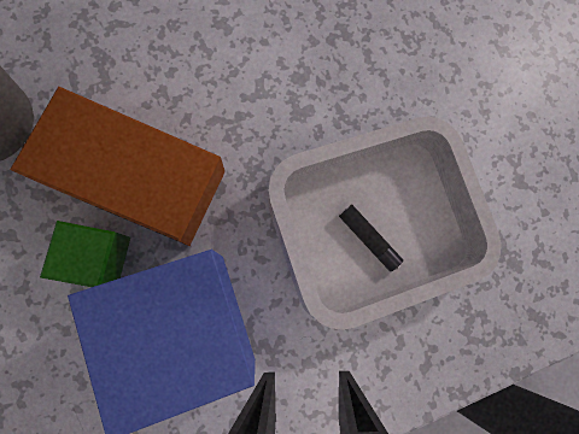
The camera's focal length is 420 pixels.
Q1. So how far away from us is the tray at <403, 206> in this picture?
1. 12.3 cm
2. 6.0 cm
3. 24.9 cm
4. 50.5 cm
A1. 3.

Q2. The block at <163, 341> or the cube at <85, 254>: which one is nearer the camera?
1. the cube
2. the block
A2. 2.

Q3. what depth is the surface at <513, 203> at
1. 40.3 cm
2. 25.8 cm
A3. 2.

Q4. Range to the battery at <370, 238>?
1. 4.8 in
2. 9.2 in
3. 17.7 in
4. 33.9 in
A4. 2.

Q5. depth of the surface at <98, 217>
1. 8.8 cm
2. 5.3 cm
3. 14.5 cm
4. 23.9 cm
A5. 4.

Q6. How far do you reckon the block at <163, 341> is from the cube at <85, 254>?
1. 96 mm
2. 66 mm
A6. 2.

